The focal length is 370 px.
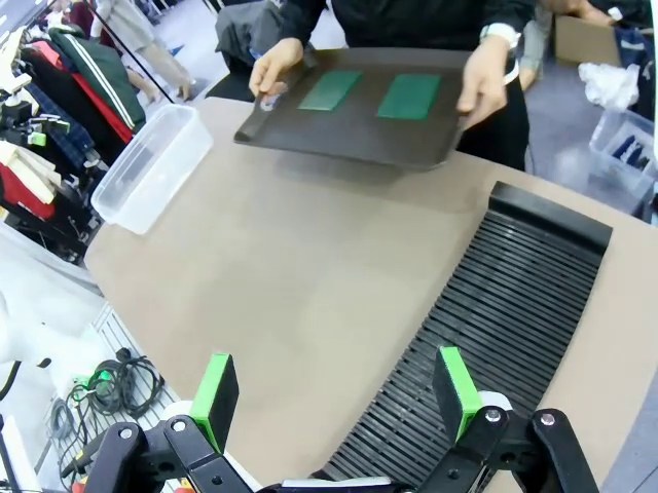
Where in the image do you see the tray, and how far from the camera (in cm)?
(350, 133), 58.6 cm

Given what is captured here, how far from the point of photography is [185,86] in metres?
2.57

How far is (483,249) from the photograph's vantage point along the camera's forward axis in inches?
18.08

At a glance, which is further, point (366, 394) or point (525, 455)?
point (366, 394)

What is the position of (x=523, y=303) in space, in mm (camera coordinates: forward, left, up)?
(409, -237, -61)

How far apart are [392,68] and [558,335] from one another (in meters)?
0.54

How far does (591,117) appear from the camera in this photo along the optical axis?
1.44 meters

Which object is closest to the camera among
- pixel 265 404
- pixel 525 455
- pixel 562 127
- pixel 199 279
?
pixel 525 455

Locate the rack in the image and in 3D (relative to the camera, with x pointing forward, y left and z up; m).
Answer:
(484, 329), at (0.415, -0.186, -0.091)

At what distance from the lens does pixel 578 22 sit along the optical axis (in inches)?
51.65

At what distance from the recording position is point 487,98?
17.70 inches

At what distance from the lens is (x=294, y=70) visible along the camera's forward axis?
2.386ft

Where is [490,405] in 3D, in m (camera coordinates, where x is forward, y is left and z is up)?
(0.104, -0.051, -0.048)

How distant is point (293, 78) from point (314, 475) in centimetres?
72.7

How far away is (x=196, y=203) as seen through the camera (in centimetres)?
77.7

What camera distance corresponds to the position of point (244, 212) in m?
0.70

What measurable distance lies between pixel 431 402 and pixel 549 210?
0.934ft

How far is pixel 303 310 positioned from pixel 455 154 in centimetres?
35.0

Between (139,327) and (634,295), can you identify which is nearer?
(634,295)
